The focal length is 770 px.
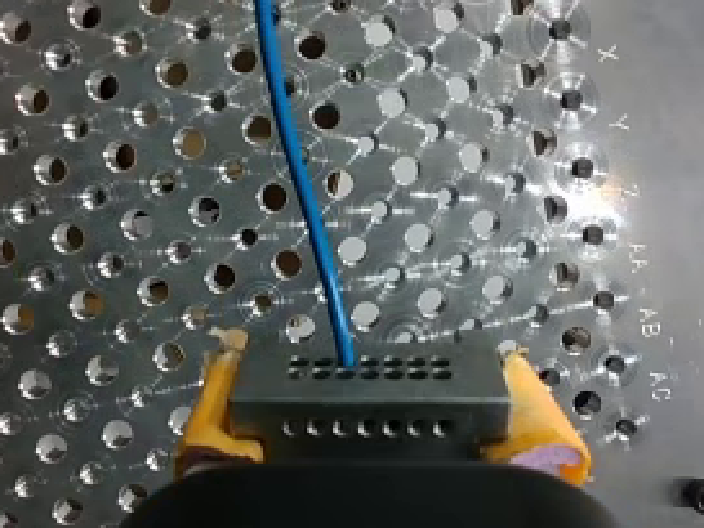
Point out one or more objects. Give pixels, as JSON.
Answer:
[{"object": "thin blue cable", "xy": [300, 173]}, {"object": "dark grey rectangular connector block", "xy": [370, 395]}]

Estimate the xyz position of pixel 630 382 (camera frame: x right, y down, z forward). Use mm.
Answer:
(84, 36, 234)

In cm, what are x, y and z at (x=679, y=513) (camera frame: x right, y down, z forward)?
(10.1, 7.7, 23.8)

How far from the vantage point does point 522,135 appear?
0.740 ft

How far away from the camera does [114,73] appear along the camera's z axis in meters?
0.22

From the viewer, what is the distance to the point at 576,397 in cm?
23.8

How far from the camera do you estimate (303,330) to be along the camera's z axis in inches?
9.06

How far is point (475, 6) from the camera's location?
222mm

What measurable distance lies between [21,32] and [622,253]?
184 mm

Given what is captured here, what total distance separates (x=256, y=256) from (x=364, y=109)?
0.05 meters

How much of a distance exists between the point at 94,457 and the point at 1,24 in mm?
127

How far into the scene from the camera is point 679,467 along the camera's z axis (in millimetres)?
237

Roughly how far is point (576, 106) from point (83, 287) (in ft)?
0.50

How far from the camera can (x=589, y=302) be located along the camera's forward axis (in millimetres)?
231

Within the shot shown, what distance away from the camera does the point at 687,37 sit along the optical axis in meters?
0.22
